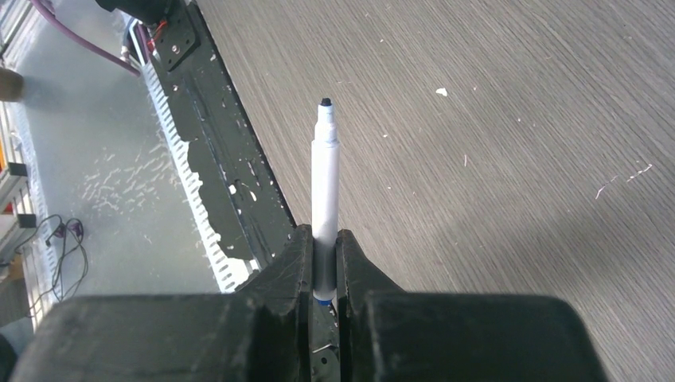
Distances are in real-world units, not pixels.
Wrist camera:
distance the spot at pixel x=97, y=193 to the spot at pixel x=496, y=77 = 58.6 centimetres
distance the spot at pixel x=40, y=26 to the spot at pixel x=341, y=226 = 79.0 centimetres
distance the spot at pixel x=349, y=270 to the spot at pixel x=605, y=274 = 23.9 centimetres
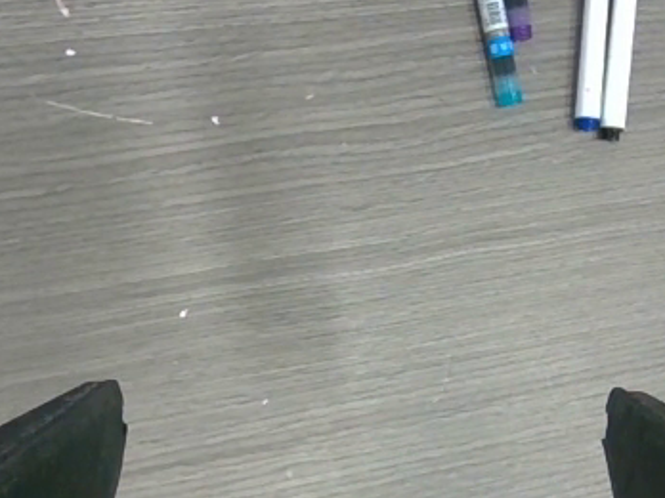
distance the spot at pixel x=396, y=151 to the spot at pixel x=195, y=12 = 9.1 centimetres
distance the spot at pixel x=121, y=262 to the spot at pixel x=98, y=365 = 3.9 centimetres
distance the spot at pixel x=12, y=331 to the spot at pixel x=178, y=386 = 6.2 centimetres
